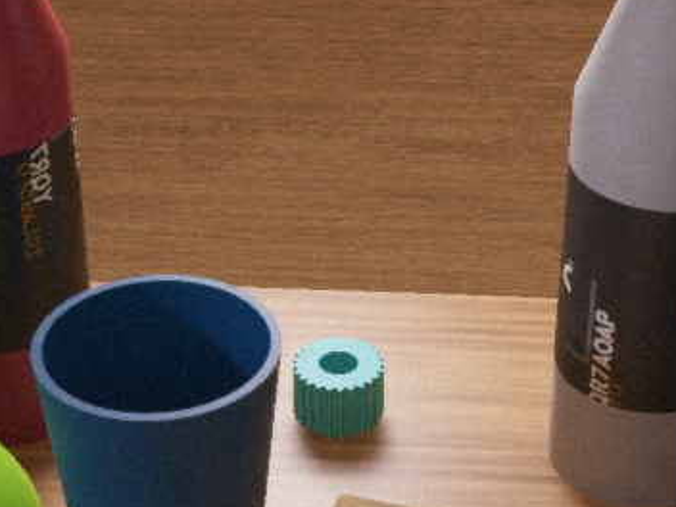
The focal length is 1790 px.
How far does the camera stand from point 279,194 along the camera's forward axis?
213.7 cm

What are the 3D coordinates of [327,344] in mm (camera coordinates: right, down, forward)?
(-4, 32, 636)

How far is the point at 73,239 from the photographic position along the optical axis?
0.60 metres

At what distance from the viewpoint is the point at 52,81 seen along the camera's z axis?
22.13 inches

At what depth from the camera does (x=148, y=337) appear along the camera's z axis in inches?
20.91

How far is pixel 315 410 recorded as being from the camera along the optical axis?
623 millimetres

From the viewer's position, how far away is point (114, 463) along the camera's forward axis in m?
0.48

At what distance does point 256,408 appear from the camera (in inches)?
19.09

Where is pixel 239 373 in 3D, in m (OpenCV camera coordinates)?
(-0.029, 0.035, 0.527)

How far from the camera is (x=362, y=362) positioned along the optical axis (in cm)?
62.7

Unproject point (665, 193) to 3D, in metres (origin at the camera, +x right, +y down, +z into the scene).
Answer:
(0.097, -0.018, 0.528)

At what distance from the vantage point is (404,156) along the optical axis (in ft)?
7.27
